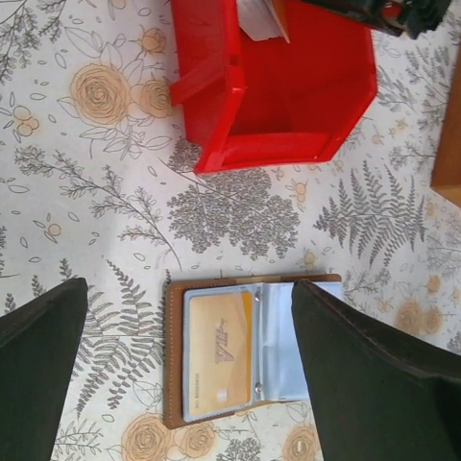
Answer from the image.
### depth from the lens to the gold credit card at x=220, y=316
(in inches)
11.8 inches

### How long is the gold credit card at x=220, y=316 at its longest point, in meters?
0.085 meters

